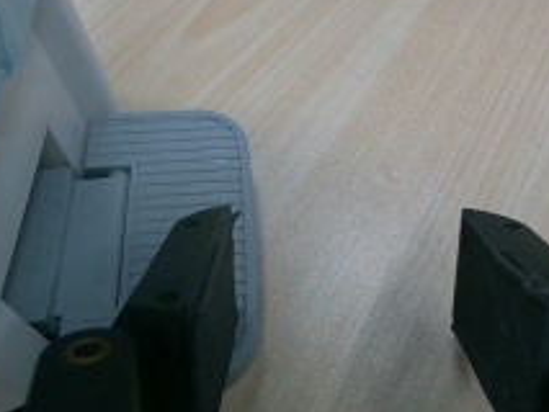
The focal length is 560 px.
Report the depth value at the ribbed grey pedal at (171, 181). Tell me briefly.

Depth: 13.1 centimetres.

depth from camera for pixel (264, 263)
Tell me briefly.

13.2 centimetres from the camera.

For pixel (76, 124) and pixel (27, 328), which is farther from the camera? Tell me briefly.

pixel (76, 124)

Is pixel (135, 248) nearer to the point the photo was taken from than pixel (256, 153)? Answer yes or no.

Yes

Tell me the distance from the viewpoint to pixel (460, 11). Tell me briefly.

Depth: 17.7 centimetres.

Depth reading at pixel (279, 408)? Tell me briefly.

Around 11.1 centimetres.

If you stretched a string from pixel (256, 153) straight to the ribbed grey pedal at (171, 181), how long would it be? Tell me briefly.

They're about 3.0 centimetres apart.

